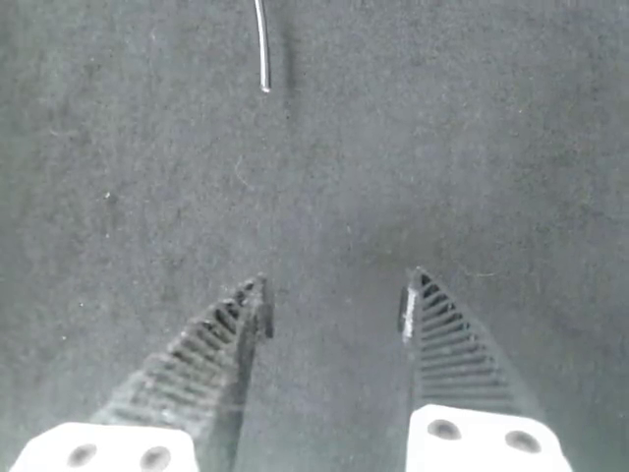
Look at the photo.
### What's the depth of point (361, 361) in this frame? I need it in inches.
From the lens, point (361, 361) is about 6.7 inches away.

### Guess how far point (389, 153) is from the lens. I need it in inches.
The camera sees point (389, 153) at a depth of 6.9 inches.

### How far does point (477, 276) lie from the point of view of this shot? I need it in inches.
The range from the camera to point (477, 276) is 6.9 inches.

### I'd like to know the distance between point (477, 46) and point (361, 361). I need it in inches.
Point (477, 46) and point (361, 361) are 5.2 inches apart.

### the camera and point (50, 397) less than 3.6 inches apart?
nope

